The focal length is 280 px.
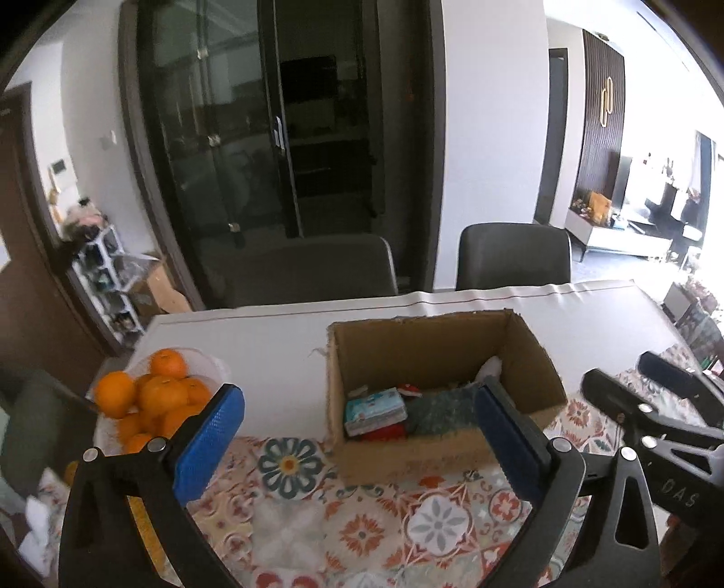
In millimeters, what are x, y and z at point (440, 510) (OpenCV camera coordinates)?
(102, 252, 267)

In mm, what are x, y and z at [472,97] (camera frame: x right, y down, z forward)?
(521, -959, 924)

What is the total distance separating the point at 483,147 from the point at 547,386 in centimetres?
126.7

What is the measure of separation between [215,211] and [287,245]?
1.08 m

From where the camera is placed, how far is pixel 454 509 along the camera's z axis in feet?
0.87

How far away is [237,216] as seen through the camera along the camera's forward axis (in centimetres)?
136.6

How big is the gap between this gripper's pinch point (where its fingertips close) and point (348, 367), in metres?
0.23

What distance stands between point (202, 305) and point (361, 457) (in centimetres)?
181.5

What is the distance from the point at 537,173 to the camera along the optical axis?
1.16 m

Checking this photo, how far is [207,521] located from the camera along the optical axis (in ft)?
0.82

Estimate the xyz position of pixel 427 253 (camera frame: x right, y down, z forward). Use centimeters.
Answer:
(38.0, -30.2, 149.1)

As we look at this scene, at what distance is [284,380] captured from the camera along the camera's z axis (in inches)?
17.25

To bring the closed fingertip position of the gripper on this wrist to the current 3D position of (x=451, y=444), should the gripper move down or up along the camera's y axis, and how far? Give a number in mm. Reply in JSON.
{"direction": "down", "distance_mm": 84}

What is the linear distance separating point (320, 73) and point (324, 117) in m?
0.27

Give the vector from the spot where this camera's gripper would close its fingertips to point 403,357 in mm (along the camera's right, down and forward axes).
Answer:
(58, 29, 220)

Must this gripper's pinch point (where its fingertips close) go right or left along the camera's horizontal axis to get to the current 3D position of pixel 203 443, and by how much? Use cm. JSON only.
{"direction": "left", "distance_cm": 5.2}

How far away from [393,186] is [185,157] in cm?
116.8

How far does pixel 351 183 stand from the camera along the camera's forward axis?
1595 millimetres

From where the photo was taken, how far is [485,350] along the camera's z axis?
1.158ft

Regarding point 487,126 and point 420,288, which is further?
point 420,288

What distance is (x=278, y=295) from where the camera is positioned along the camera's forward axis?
0.59 meters

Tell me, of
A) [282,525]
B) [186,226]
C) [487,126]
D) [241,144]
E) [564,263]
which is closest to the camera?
[282,525]

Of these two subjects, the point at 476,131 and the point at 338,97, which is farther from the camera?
the point at 338,97

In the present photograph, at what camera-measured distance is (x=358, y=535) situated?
0.25 m

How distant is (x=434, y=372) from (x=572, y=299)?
0.47 m

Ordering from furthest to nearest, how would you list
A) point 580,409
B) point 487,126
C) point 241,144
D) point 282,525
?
point 241,144
point 487,126
point 580,409
point 282,525

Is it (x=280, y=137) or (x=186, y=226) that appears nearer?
(x=280, y=137)
